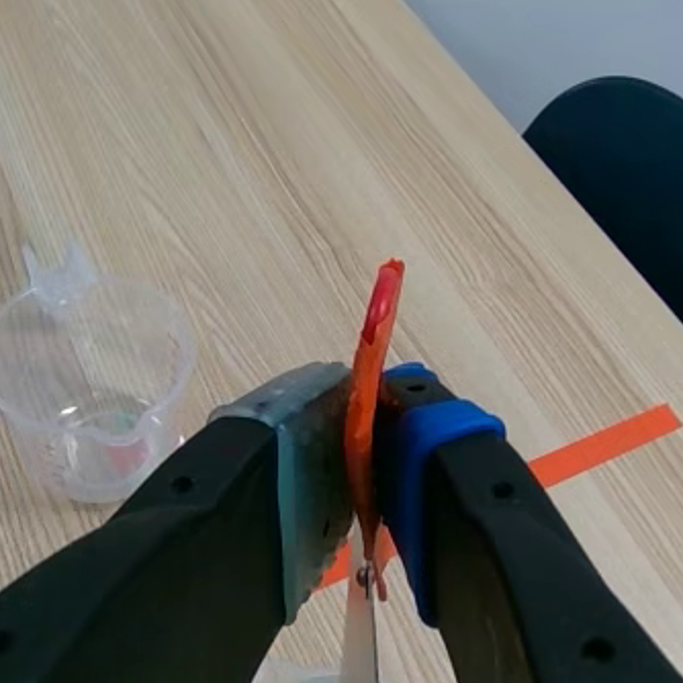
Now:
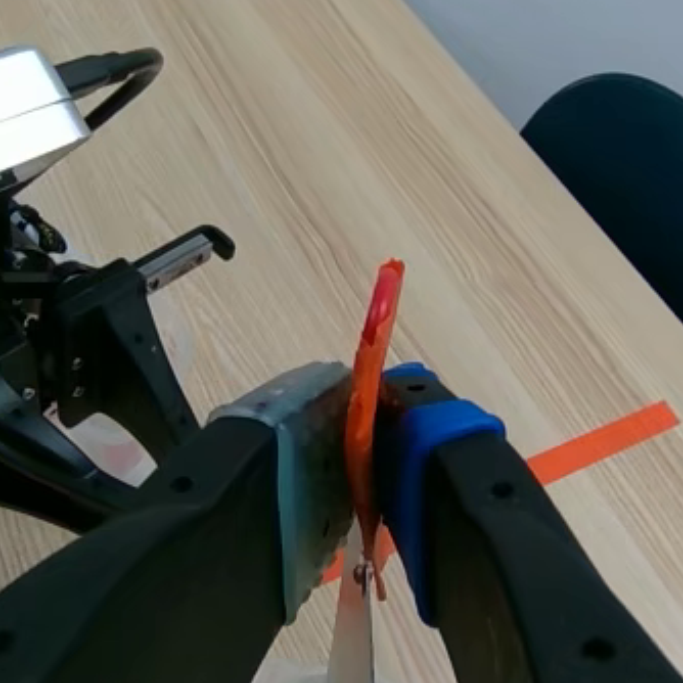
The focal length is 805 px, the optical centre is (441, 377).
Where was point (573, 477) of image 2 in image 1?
[575, 479]
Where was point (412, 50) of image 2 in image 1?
[414, 52]
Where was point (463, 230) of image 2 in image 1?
[465, 232]
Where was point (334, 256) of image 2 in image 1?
[336, 258]
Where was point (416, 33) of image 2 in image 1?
[418, 36]
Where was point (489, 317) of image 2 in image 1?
[492, 320]
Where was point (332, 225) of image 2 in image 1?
[334, 227]
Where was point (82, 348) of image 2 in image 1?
moved
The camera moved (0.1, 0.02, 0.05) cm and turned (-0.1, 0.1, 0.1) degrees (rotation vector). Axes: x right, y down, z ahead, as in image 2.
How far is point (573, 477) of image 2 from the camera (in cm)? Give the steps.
Match in image 1: (575, 479)
Lens distortion: small
With the camera's turn undone = (575, 479) rotated by (0.1, -0.1, -0.1) degrees = (574, 477)
Shift in x = 574 - 573 = 1 px, too small to triangulate
Depth by eye: about 48.6 cm
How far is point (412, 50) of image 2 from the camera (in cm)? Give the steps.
Match in image 1: (414, 52)
Lens distortion: small
With the camera's turn undone = (414, 52) rotated by (0.1, -0.1, -0.1) degrees = (412, 50)
Shift in x = 412 - 412 = 0 px, too small to triangulate
Depth by eye: about 71.5 cm
